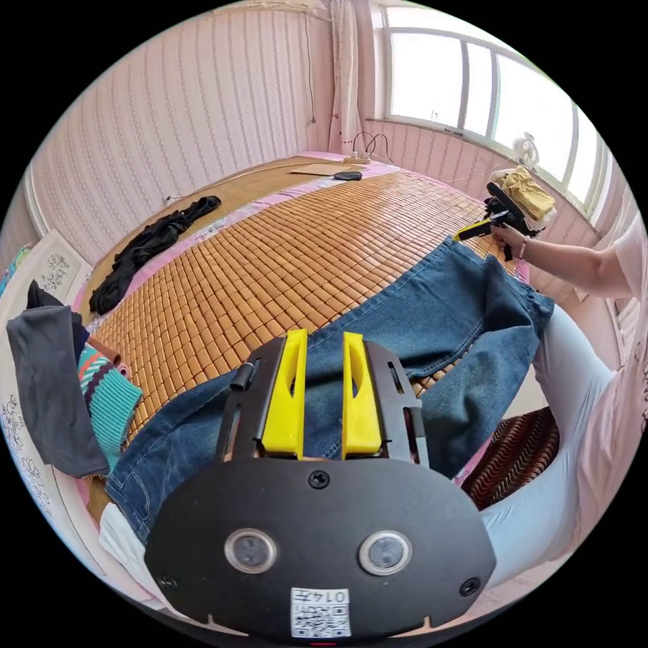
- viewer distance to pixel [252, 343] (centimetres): 38.5
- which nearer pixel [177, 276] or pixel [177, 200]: pixel [177, 276]
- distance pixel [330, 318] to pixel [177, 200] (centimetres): 189.4
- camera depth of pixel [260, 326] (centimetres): 40.9
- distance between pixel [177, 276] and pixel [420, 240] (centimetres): 86.2
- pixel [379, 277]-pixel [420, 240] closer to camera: pixel [379, 277]
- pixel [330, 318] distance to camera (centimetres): 41.3
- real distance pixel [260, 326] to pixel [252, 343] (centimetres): 4.6
